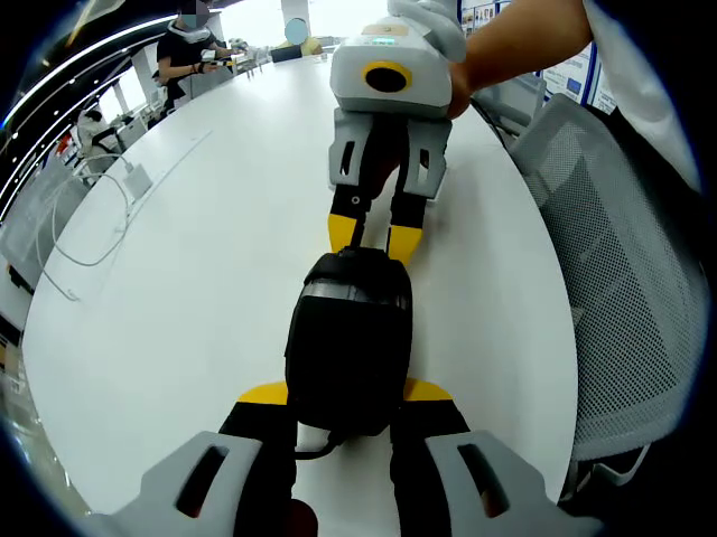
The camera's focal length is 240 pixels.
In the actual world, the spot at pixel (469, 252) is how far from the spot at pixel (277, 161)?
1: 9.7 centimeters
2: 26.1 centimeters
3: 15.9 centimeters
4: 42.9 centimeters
2
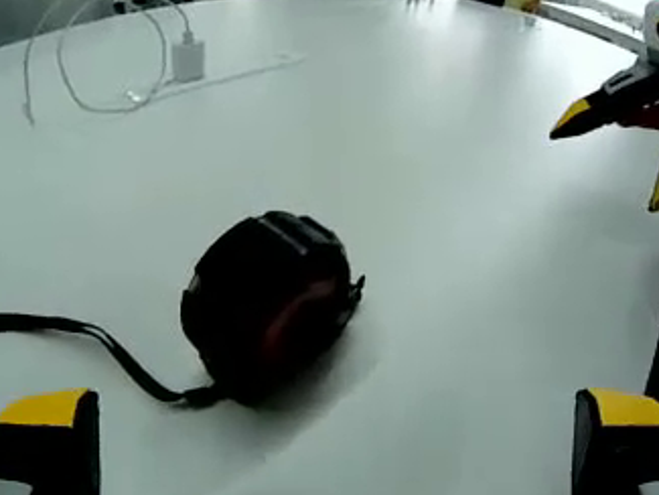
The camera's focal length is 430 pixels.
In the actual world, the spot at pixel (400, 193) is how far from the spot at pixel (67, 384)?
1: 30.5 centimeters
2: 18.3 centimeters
1
